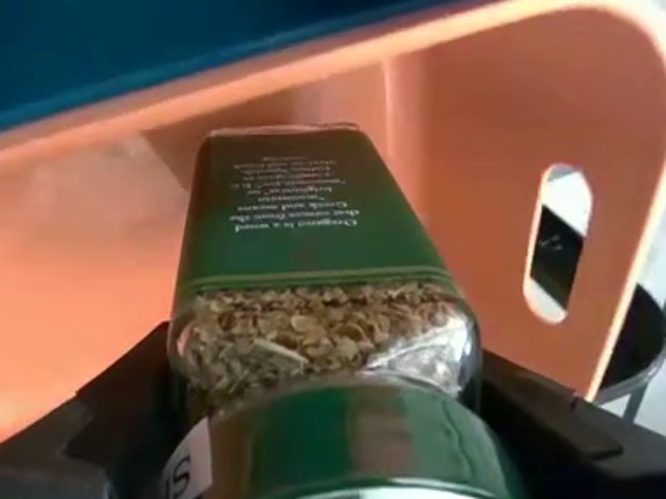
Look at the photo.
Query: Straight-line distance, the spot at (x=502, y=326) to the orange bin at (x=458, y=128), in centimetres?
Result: 5.9 centimetres
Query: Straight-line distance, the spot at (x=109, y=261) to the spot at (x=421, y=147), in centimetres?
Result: 10.1 centimetres
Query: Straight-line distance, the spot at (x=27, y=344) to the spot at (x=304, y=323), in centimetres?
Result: 13.9 centimetres
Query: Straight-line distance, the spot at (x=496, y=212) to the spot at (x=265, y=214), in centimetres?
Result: 8.5 centimetres
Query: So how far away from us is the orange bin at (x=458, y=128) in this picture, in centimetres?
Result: 15.9 centimetres
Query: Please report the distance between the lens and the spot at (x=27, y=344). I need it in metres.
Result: 0.175 metres
